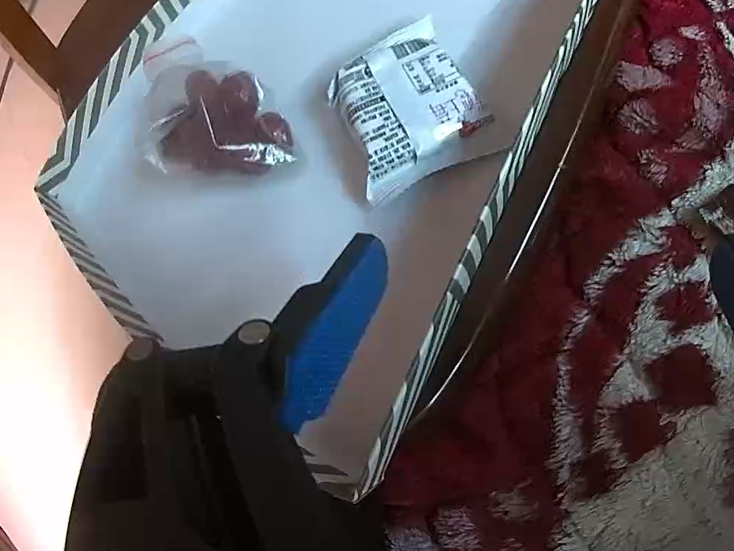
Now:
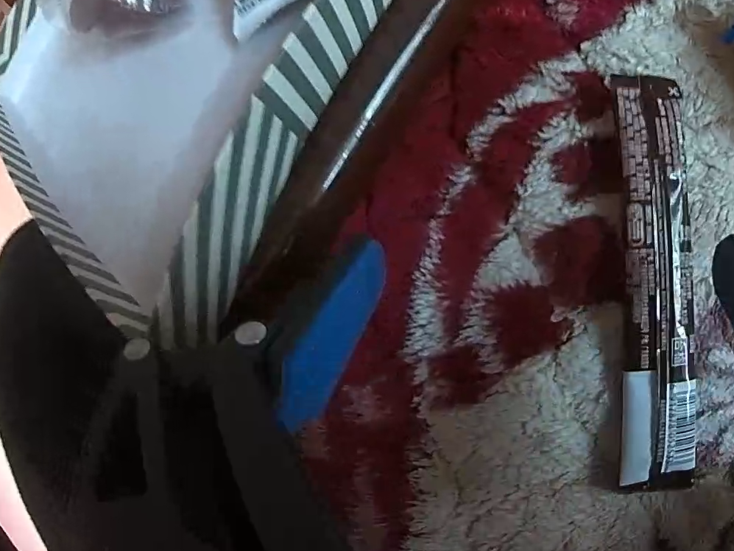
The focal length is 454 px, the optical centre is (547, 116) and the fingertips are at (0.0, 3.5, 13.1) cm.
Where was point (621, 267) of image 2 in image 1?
[711, 380]
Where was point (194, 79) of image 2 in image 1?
[321, 232]
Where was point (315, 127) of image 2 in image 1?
[467, 293]
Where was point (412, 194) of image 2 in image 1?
[541, 334]
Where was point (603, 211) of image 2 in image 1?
[697, 339]
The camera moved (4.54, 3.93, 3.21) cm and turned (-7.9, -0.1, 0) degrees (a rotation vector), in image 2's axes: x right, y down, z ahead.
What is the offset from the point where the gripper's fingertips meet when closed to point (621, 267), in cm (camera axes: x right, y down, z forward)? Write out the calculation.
Same point in image 1: (711, 380)
Lens distortion: too large to triangulate
Estimated depth ≈ 14.1 cm
Right of the camera ≈ 2.4 cm
Down from the camera ≈ 5.0 cm
Offset = (right, down, depth) − fingertips = (2.4, 5.0, 14.1) − (0.0, 3.5, 13.1) = (2.4, 1.5, 1.0) cm
Between the fingers? maybe
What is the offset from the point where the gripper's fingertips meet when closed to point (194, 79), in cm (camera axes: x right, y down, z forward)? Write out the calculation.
Same point in image 1: (321, 232)
Lens distortion: too large to triangulate
Estimated depth ≈ 13.6 cm
Right of the camera ≈ -13.6 cm
Down from the camera ≈ -1.4 cm
Offset = (right, down, depth) − fingertips = (-13.6, -1.4, 13.6) − (0.0, 3.5, 13.1) = (-13.6, -4.9, 0.5) cm
Between the fingers? no
